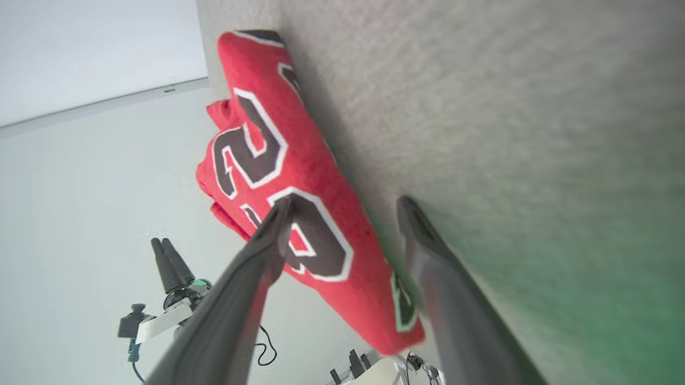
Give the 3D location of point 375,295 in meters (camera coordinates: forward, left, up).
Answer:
(0.121, -0.016, -0.050)

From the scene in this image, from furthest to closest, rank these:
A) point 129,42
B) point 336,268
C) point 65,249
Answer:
point 65,249
point 129,42
point 336,268

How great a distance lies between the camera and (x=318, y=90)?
130 mm

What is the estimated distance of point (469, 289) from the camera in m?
0.066

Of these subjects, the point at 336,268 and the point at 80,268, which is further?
the point at 80,268

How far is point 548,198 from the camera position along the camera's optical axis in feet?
0.204

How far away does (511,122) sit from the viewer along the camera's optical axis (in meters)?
0.062

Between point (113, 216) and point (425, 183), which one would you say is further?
point (113, 216)

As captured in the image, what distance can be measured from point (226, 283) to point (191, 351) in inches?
0.69

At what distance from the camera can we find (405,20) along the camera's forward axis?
0.236 ft

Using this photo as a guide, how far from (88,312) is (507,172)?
1133mm

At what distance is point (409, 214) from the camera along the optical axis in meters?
0.091

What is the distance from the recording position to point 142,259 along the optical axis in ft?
2.691

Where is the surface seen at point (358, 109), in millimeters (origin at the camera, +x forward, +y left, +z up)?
(109, -7, 33)

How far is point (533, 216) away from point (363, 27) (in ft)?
0.250

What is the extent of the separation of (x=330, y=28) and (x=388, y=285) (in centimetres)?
11.3

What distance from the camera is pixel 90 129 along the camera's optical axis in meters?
0.803

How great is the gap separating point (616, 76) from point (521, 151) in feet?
0.073

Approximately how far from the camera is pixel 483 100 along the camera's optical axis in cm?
6.5

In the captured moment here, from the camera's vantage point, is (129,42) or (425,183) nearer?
(425,183)

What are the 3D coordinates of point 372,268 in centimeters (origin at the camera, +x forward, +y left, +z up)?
(12.0, -1.4, -3.7)

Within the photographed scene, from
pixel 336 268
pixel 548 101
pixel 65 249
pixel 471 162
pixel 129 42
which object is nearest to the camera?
pixel 548 101

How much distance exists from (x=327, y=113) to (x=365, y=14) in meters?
0.055
